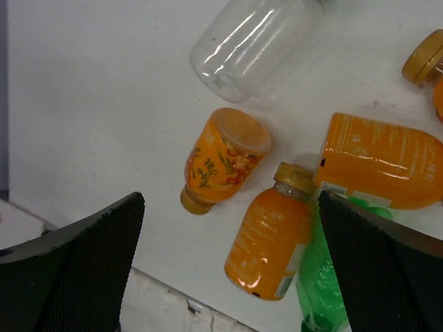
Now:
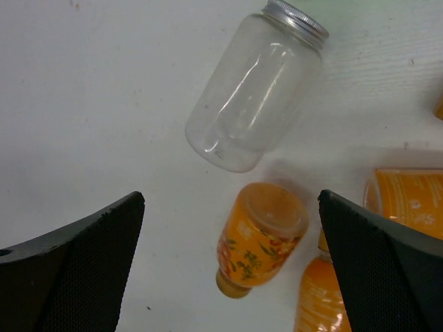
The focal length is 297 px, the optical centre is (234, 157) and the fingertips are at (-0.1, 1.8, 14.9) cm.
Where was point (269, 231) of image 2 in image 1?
[229, 142]
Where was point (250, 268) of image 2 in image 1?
[207, 176]
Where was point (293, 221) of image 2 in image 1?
[255, 144]
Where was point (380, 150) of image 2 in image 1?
[352, 104]
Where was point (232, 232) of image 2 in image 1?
[200, 141]
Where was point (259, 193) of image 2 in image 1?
[232, 115]
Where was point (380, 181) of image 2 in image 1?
[334, 118]
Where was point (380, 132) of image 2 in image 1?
[356, 88]
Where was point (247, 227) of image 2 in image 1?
[211, 135]
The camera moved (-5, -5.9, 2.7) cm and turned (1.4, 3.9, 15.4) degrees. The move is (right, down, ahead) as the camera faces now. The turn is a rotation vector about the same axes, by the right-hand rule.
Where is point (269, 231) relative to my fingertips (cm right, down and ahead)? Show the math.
Match in image 1: (229, 142)
Lens distortion: small
With the camera's turn undone = (229, 142) rotated by (-1.4, -3.9, -15.4) degrees = (206, 154)
Parallax in y = 154 − 231 = -77 px
Pixels from centre = 154 − 157 = -3 px
Depth = (focal length × move down − pixels from centre × move ahead) / parallax = (297 × (-5.9) − (-3) × 2.7) / (-77) = (-1752.3 − (-8.1)) / (-77) = -1744.2 / (-77) = 22.7 cm
Right of the camera = (x − centre x) × depth / focal length = (269 − 234) × 22.7 / 297 = 2.7 cm
Down from the camera = (y − centre y) × depth / focal length = (231 − 157) × 22.7 / 297 = 5.7 cm
From the fingertips = (right, down, depth) − fingertips = (2.7, 5.7, 22.7) − (-0.1, 1.8, 14.9) = (2.8, 3.9, 7.8) cm
If I closed now, would that point be between the fingertips? no
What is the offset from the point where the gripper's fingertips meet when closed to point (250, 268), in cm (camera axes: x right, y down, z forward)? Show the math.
Match in image 1: (207, 176)
Lens distortion: small
With the camera's turn undone = (207, 176) rotated by (-1.4, -3.9, -15.4) degrees = (194, 193)
Parallax in y = 193 − 268 = -75 px
Pixels from centre = 193 − 157 = 36 px
Depth = (focal length × move down − pixels from centre × move ahead) / parallax = (297 × (-5.9) − 36 × 2.7) / (-75) = (-1752.3 − 97.2) / (-75) = -1849.5 / (-75) = 24.7 cm
Right of the camera = (x − centre x) × depth / focal length = (250 − 234) × 24.7 / 297 = 1.3 cm
Down from the camera = (y − centre y) × depth / focal length = (268 − 157) × 24.7 / 297 = 9.2 cm
From the fingertips = (right, down, depth) − fingertips = (1.3, 9.2, 24.7) − (-0.1, 1.8, 14.9) = (1.4, 7.4, 9.8) cm
If I closed now, would that point be between the fingertips? no
